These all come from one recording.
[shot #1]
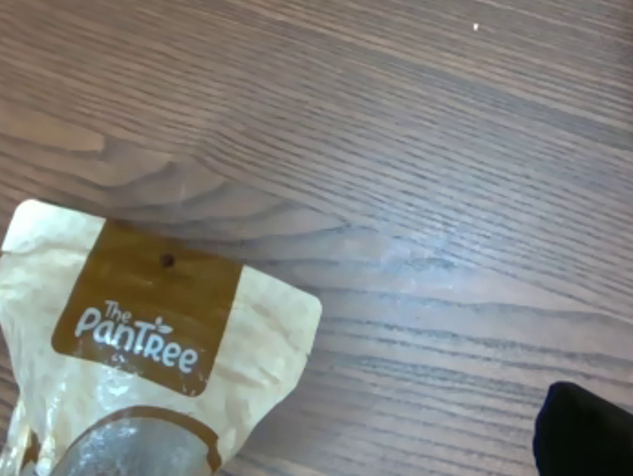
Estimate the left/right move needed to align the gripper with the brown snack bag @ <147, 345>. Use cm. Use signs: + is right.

-4.2

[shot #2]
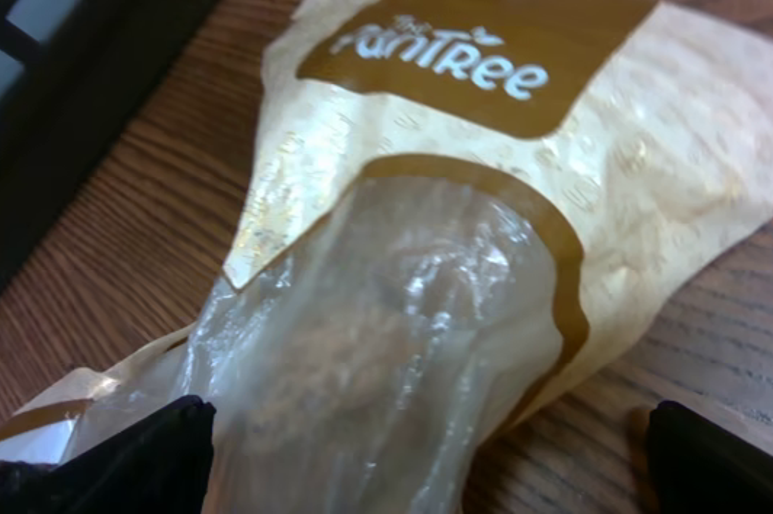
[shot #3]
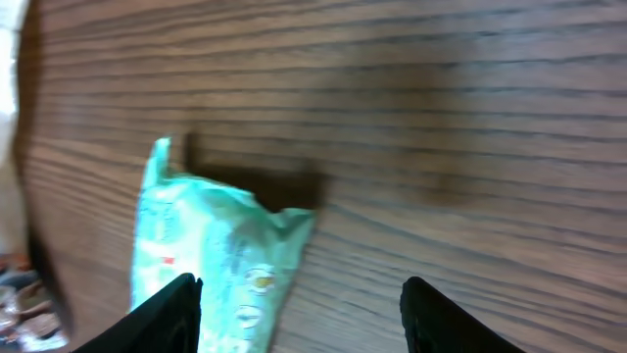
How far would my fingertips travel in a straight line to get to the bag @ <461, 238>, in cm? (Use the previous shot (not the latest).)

3.8

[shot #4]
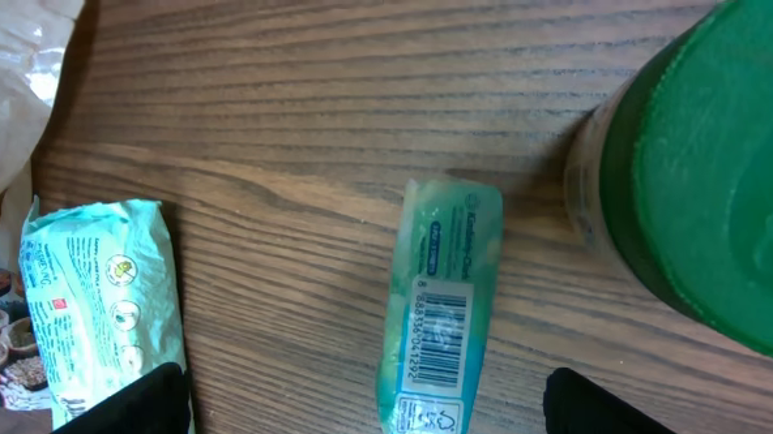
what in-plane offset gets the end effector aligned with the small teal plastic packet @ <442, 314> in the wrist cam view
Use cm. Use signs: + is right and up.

[+1.7, +0.4]

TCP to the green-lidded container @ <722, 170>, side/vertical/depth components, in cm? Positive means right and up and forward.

[+5.4, +5.3, -0.8]

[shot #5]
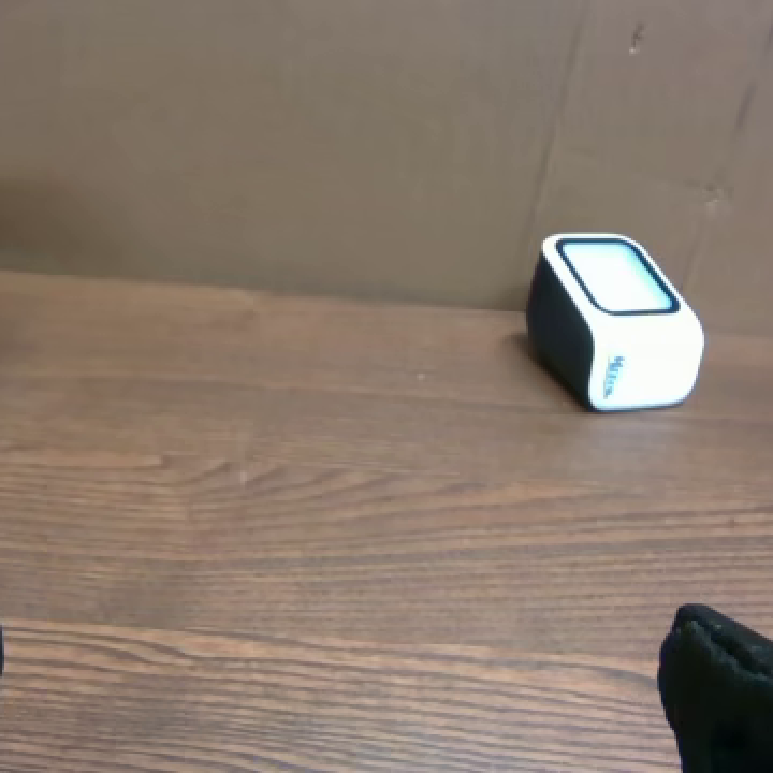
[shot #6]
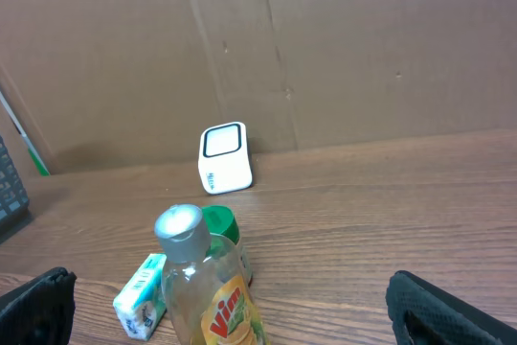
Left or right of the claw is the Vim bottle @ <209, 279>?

left

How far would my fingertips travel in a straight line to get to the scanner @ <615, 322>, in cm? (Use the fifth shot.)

42.4

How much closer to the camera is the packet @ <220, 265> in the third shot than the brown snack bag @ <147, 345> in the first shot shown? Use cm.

13.2

